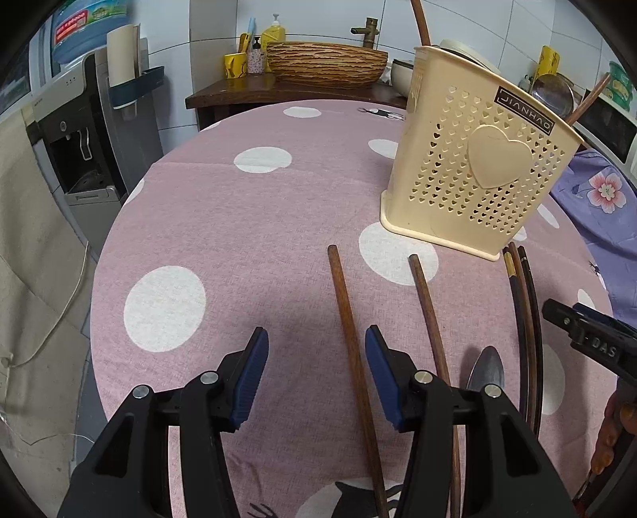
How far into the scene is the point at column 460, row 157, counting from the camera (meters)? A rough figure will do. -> 0.14 meters
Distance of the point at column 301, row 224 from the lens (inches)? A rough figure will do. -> 8 inches
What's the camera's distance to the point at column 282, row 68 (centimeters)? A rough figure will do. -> 52 centimeters
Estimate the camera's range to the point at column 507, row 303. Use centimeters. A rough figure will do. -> 17 centimeters
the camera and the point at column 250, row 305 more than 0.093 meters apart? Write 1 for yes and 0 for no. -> 1
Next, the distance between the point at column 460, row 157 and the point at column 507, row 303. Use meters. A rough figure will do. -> 0.14 meters
